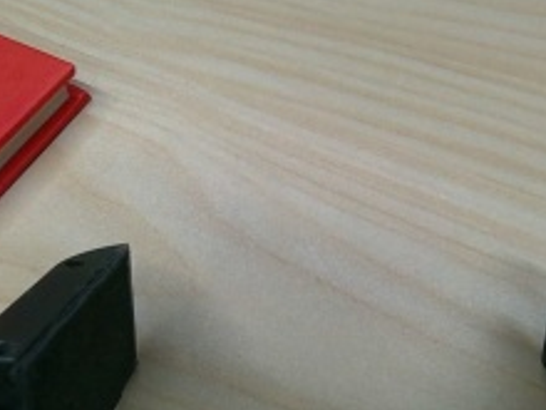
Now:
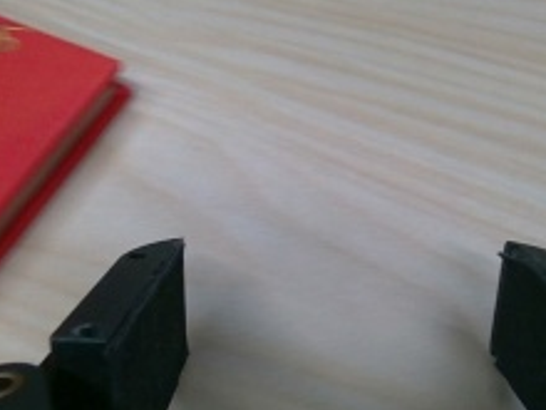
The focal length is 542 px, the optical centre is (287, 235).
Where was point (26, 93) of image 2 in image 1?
out of view
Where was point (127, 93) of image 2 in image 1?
[85, 97]
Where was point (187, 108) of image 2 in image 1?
[143, 113]
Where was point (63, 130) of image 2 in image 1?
[7, 131]
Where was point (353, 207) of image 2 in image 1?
[305, 217]
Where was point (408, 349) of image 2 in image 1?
[351, 368]
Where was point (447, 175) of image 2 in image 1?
[408, 186]
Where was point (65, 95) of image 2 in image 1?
[14, 97]
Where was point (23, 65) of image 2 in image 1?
out of view
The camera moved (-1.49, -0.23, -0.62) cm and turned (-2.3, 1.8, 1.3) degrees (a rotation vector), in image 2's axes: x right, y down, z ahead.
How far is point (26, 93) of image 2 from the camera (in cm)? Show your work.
Same point in image 1: out of view, so can't triangulate
Depth by eye ≈ 12.3 cm
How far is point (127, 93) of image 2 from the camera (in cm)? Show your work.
Same point in image 1: (85, 97)
Lens distortion: small
Without the rotation = (85, 97) rotated by (2.3, -1.8, -1.3) degrees = (60, 77)
Parallax in x = 60 - 127 = -67 px
Pixels from centre = 60 - 287 = -227 px
Depth = (focal length × move right - pixels from centre × move ahead) / parallax = (542 × (-1.49) - (-227) × (-0.62)) / (-67) = (-807.58 - 140.74) / (-67) = -948.32 / (-67) = 14.2 cm
